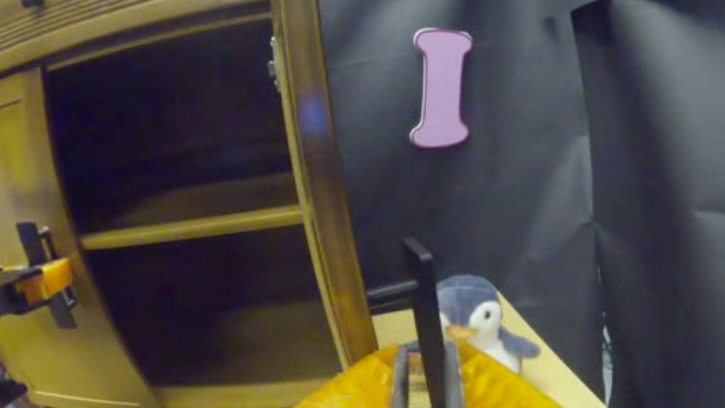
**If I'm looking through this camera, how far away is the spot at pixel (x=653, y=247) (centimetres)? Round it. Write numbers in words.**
Seventy centimetres.

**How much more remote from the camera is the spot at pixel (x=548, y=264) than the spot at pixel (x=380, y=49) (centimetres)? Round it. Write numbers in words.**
Fourteen centimetres.

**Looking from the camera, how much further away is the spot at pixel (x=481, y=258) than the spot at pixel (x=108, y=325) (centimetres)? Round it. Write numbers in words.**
Sixty-seven centimetres.

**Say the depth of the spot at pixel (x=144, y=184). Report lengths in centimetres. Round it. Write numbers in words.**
Sixty-nine centimetres.

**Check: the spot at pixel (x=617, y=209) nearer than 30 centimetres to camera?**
Nope.

